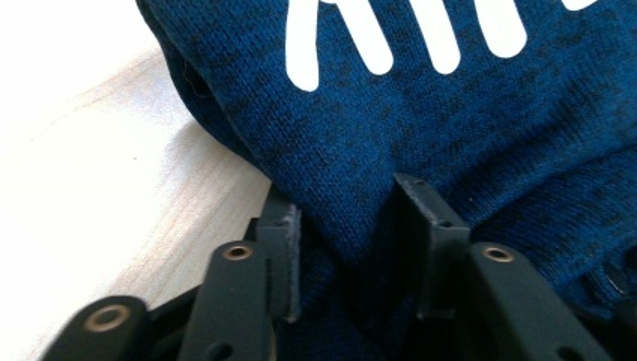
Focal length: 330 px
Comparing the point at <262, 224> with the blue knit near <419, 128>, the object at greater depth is the blue knit near <419, 128>.
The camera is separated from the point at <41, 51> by 104 mm.
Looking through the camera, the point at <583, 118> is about 97 mm away.
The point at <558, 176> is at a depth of 103 mm.
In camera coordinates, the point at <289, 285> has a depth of 74 mm.
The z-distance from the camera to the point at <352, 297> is 88 mm.
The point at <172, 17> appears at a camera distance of 65 mm.
